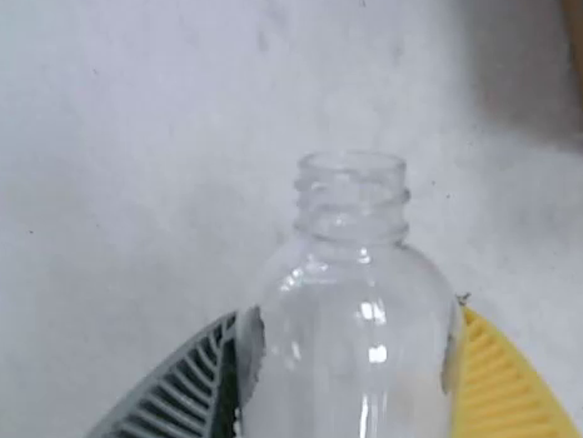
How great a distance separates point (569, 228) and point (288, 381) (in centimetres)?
10.7

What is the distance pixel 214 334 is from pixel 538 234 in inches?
4.16

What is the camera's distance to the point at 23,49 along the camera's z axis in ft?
0.785

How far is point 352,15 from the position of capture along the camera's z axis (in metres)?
0.200

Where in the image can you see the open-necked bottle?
(348, 250)

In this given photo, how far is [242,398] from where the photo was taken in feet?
0.366

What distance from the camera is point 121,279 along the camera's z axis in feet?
0.677

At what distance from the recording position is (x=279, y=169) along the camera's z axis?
0.646 feet

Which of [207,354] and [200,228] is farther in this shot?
[200,228]

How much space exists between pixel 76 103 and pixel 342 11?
10.8 centimetres

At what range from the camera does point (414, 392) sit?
0.105 m

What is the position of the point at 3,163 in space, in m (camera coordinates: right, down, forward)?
(-0.114, -0.022, 0.232)

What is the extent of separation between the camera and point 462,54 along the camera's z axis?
18.6 cm

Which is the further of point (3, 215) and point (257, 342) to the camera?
point (3, 215)

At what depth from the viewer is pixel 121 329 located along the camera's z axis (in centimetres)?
20.3

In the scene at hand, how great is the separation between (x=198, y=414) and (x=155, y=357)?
0.344 ft

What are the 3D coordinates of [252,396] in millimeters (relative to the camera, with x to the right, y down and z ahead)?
(-8, 35, 110)

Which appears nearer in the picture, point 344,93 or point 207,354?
point 207,354
